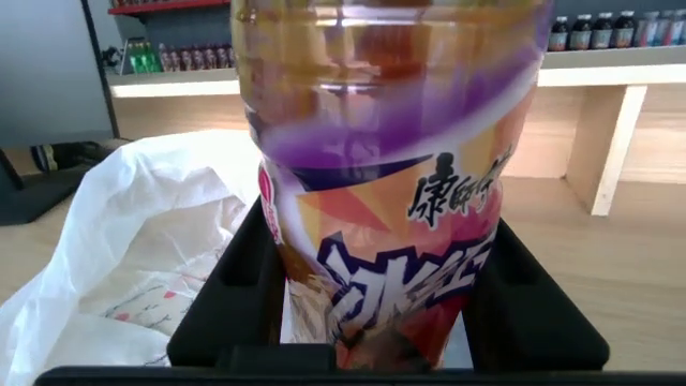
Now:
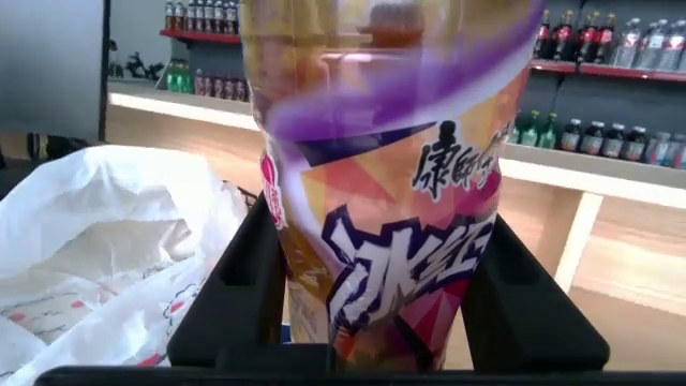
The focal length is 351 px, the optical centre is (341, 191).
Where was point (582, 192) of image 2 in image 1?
[625, 86]
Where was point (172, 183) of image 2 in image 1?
[215, 163]
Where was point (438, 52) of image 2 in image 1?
moved
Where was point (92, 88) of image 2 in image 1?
[91, 84]
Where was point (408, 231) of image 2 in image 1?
moved
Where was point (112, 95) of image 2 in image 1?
[114, 90]
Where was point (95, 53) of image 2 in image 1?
[83, 45]
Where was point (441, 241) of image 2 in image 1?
on the gripper
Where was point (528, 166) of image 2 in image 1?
[568, 72]
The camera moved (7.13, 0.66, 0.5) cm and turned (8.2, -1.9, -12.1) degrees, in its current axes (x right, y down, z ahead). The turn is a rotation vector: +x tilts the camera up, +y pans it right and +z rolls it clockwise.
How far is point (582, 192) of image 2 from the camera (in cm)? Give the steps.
Same point in image 1: (625, 86)
Lens distortion: small
Without the rotation = (625, 86) rotated by (-8.2, 1.9, 12.1) degrees = (649, 199)
Parallax in x = 649 - 582 = 67 px
Pixels from centre = 649 - 341 = 308 px
Depth = (focal length * move right - pixels from centre * move ahead) / parallax = (351 * 7.13 - 308 * 0.5) / 67 = (2502.63 - 154) / 67 = 2348.63 / 67 = 35.1 cm
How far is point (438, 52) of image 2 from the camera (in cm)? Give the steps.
Same point in image 1: it moved, so can't triangulate
Estimated depth: about 5.5 cm
